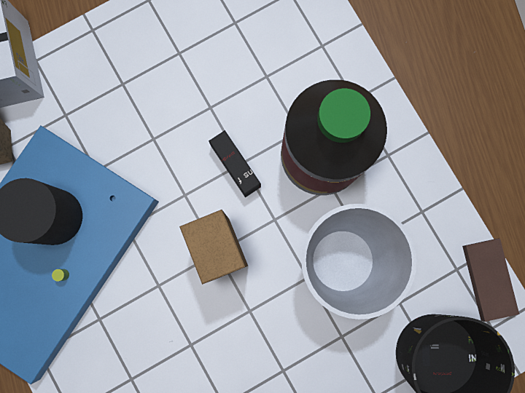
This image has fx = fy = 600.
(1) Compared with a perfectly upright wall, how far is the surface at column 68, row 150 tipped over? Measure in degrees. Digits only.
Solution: 90
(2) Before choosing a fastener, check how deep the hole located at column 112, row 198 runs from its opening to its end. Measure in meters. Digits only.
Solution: 0.007
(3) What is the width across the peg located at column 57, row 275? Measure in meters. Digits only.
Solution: 0.009
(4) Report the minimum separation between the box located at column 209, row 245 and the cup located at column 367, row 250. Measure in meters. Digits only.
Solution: 0.037
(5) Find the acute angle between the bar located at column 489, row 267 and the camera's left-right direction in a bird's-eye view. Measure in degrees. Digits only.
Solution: 78
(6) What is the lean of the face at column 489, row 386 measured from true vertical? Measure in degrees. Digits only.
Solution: 3
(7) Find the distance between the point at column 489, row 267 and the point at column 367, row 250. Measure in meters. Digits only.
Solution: 0.096
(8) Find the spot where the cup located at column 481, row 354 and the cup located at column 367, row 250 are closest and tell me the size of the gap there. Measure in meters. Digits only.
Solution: 0.031
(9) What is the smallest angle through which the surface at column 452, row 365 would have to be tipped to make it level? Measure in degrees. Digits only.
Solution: 0
